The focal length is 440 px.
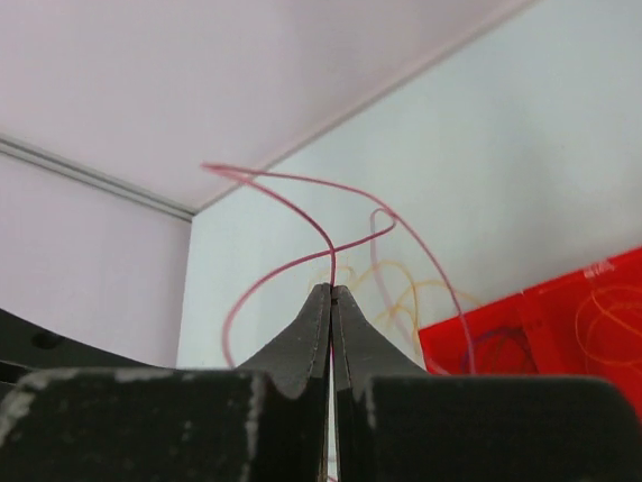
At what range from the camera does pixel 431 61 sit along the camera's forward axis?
69.0cm

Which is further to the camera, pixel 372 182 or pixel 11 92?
pixel 11 92

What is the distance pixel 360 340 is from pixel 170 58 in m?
0.727

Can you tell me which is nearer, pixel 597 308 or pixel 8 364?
pixel 8 364

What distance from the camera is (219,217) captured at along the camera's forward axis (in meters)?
1.018

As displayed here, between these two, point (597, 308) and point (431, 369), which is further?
point (431, 369)

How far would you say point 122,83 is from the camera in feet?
2.454

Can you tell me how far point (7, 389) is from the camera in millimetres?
140

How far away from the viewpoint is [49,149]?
908 mm

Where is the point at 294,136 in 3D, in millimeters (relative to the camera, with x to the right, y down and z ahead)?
(-51, -206, 870)

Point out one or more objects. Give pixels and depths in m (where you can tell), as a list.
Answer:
- red tray (611, 296): 0.392 m
- red cable (332, 260)

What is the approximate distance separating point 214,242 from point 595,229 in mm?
764

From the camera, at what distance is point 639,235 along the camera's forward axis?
425 millimetres

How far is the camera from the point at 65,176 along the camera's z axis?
0.957 meters

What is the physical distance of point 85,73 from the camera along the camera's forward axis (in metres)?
0.728

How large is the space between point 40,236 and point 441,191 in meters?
0.784

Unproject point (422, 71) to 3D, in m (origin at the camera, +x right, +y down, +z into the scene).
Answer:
(0.164, -0.274, 0.702)

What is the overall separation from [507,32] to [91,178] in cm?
87.1
